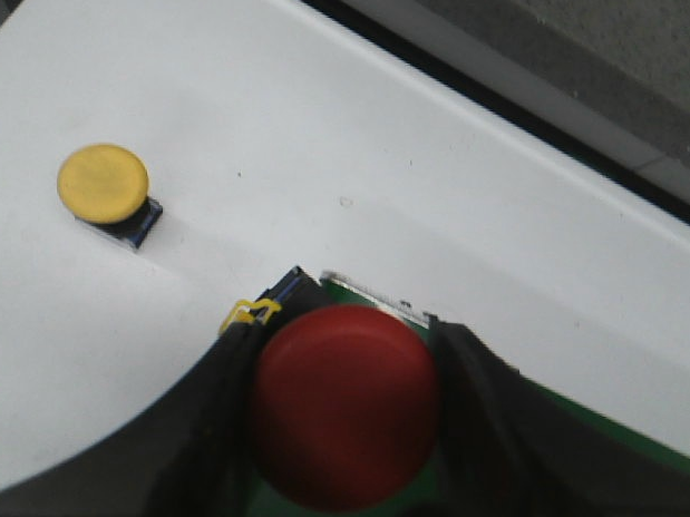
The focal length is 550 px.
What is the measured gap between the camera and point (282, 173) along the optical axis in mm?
341

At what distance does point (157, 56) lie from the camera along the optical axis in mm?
334

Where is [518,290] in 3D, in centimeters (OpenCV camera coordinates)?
(11.6, 2.1, 37.0)

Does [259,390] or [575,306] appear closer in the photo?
[259,390]

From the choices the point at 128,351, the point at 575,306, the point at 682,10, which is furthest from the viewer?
the point at 575,306

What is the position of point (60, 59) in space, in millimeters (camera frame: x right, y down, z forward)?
(-166, -116, 318)

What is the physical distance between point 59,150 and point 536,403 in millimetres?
307

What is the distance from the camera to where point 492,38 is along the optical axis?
32.5 centimetres

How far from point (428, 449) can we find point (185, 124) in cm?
27.7

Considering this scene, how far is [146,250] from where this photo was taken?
31.3 cm

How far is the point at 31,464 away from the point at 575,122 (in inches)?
15.07

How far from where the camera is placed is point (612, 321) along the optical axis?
0.38 m

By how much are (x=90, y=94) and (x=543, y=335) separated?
31.9 centimetres

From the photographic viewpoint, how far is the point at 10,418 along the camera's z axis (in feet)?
0.93

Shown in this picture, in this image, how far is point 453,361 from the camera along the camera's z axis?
0.10m

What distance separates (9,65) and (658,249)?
442 mm

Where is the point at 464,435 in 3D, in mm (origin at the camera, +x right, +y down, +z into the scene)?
(20, 30, 94)

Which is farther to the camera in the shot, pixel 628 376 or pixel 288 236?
pixel 628 376

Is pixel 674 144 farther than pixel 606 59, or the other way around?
pixel 674 144

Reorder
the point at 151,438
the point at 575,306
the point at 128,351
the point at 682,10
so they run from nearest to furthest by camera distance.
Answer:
the point at 151,438 < the point at 128,351 < the point at 682,10 < the point at 575,306

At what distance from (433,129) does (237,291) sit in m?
0.17

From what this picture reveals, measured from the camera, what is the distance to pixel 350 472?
0.339ft

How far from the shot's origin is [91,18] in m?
0.33
